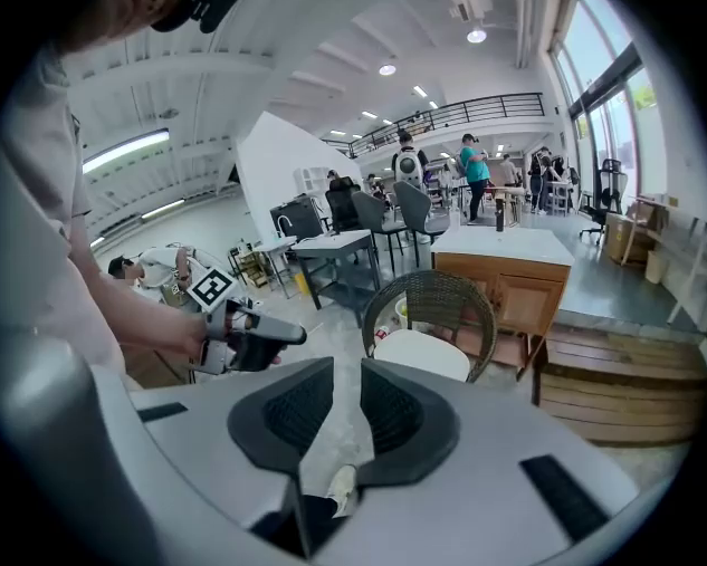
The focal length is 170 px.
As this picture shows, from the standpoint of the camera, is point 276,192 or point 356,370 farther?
point 276,192

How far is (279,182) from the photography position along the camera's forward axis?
122.17 inches

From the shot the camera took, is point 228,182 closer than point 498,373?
No

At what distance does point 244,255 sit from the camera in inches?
116.24

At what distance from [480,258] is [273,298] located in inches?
103.95

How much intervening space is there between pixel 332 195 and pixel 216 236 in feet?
14.638

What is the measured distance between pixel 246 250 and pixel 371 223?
2815 millimetres

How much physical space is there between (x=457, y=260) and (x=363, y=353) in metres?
0.940

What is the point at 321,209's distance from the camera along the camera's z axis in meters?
2.942

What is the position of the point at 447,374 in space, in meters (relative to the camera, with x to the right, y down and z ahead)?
(0.355, 0.349, 0.553)

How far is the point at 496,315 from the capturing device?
2.145ft

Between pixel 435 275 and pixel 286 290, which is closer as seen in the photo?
pixel 435 275

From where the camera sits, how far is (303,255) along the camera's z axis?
1.551m

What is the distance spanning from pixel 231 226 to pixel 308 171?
3086 mm

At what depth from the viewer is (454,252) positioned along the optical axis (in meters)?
0.668

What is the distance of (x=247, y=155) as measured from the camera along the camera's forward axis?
87.30 inches

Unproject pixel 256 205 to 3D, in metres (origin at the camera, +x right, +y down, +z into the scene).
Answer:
(-1.714, -1.351, 2.573)

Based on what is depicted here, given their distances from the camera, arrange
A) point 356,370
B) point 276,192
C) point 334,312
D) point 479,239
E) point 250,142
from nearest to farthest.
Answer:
point 479,239 < point 356,370 < point 334,312 < point 250,142 < point 276,192

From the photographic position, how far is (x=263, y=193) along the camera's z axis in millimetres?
2708

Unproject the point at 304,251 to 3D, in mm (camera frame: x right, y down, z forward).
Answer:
(-451, -286, 1500)

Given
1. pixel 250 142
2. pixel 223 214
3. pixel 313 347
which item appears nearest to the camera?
pixel 313 347

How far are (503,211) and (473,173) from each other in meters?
2.390

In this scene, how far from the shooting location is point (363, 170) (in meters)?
5.660
